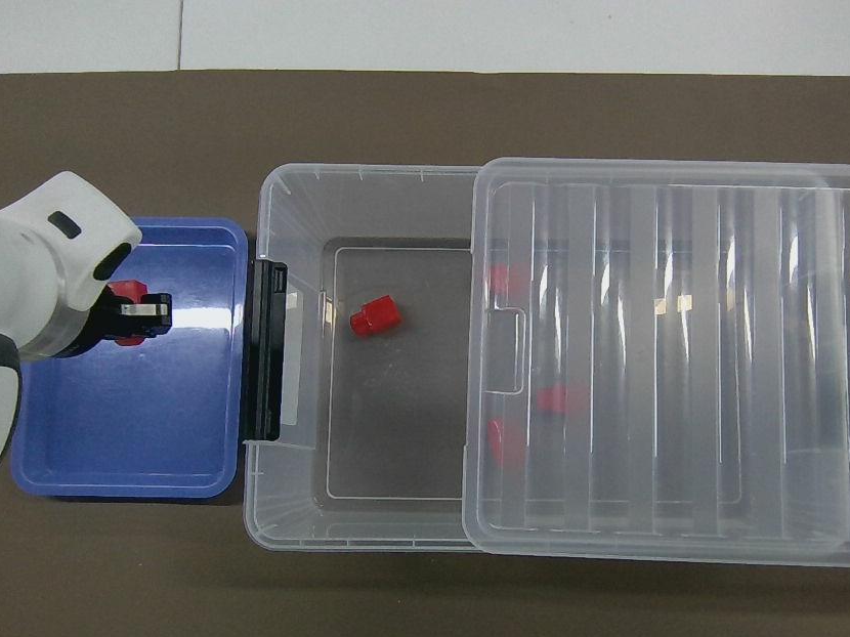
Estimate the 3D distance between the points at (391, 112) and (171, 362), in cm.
41.5
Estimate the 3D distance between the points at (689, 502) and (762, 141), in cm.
49.6
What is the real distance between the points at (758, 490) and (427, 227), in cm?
48.9
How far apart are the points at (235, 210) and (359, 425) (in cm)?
31.4
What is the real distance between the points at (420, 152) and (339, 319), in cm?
23.7
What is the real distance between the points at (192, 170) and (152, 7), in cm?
23.3
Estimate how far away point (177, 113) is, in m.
0.889
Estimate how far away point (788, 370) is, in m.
0.684
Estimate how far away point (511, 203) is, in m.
0.701
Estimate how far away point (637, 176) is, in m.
0.702
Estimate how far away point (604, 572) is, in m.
0.833
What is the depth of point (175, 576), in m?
0.821
